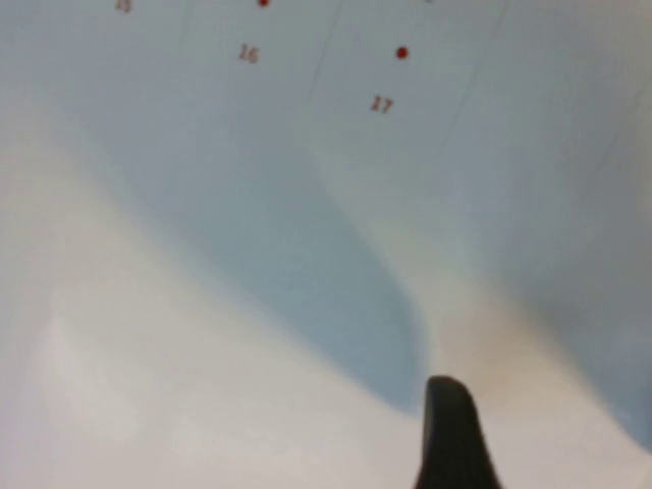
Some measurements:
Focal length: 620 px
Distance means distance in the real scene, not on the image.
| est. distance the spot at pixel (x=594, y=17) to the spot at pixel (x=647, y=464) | 8.4 centimeters |
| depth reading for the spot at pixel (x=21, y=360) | 16.7 centimeters |
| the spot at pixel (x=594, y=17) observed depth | 10.4 centimeters |
